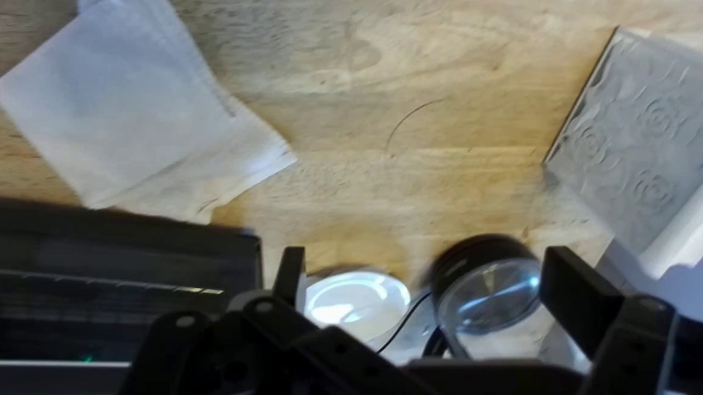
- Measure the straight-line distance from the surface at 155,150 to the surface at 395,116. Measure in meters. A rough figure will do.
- 0.22 m
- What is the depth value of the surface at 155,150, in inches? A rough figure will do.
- 15 in
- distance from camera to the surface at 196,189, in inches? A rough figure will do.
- 17 in
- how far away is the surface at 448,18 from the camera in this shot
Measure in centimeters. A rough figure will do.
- 37 cm
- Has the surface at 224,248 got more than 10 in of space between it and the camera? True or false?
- true
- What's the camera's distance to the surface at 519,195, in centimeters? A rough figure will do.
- 51 cm
